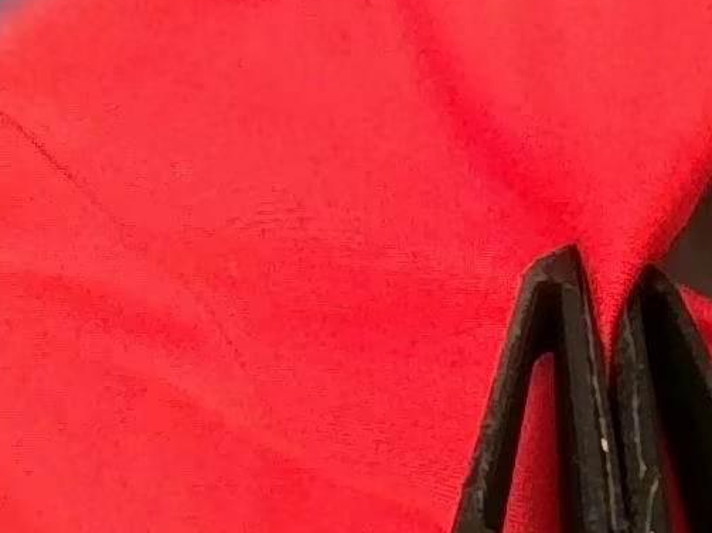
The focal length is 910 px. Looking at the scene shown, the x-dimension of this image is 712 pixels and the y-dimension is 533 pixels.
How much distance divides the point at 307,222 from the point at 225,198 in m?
0.02

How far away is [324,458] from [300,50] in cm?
7.8

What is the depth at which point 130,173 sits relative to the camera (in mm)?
195

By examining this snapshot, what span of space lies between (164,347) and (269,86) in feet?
0.19

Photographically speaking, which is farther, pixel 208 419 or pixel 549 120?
pixel 208 419

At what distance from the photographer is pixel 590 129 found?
0.462 feet

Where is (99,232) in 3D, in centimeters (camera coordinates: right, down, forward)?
(-5.1, -0.7, 19.8)

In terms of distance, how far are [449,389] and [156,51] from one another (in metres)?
0.09

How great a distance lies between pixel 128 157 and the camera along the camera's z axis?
0.20 meters

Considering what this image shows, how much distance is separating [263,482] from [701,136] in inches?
4.34

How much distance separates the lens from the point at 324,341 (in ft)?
0.57

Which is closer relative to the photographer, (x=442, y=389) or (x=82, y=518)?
(x=442, y=389)

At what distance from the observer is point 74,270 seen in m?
0.20

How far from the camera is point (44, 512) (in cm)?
21.1

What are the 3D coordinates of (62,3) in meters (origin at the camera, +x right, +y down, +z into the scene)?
(-0.059, -0.054, 0.202)

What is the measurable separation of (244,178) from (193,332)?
0.03 m

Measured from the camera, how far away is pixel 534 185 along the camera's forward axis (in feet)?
0.49

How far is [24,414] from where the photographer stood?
0.21 metres

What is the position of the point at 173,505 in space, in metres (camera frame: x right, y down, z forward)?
(-0.037, 0.050, 0.198)

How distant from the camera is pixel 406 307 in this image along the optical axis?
16.4 cm
